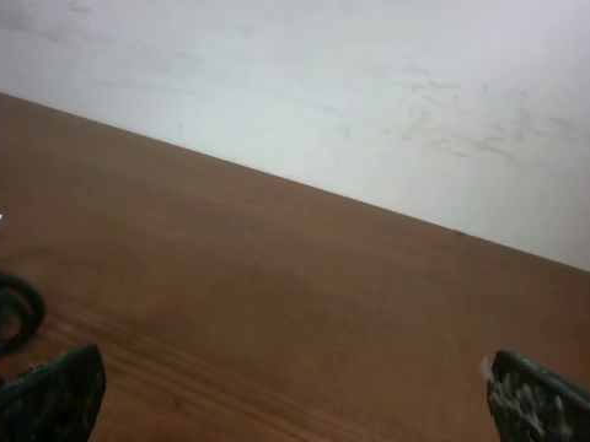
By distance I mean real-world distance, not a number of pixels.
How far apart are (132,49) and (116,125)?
134mm

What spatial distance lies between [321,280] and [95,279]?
0.219 meters

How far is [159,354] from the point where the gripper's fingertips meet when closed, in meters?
0.242

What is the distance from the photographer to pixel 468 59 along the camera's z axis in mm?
516

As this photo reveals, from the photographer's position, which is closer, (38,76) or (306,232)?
(306,232)

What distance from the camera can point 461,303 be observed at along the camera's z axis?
0.445 m

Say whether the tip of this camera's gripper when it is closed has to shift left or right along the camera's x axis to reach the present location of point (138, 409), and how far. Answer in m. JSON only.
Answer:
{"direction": "left", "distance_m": 0.104}

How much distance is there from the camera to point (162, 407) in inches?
10.52

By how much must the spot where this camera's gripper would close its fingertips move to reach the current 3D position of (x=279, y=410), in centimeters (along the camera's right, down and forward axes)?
(-1.2, 10.0, 18.7)

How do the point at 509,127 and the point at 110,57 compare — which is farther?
the point at 110,57

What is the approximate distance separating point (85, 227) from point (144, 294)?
0.406ft

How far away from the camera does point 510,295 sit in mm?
483

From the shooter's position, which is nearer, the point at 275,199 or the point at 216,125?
the point at 275,199

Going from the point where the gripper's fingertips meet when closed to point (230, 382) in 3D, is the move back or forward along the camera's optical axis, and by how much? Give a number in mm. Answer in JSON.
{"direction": "forward", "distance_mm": 199}

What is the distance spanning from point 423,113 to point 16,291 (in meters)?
0.511

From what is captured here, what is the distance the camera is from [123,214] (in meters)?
0.462

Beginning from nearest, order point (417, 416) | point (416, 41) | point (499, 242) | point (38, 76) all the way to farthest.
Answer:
point (417, 416), point (416, 41), point (499, 242), point (38, 76)

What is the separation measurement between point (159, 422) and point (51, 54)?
66.6 centimetres

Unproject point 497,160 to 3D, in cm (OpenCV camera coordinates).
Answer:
(28.6, -8.6, 55.7)

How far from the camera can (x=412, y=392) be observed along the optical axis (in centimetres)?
32.0

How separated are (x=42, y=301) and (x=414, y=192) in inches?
19.37

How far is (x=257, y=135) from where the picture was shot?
24.92 inches

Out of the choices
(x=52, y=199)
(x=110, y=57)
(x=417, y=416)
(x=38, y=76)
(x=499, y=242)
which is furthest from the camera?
(x=38, y=76)

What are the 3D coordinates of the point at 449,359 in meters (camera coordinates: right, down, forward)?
(0.142, 0.127, 0.363)

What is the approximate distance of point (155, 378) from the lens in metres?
0.284

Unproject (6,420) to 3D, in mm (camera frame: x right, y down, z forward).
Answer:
(-46, 32, 64)

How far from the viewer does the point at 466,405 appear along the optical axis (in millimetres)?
319
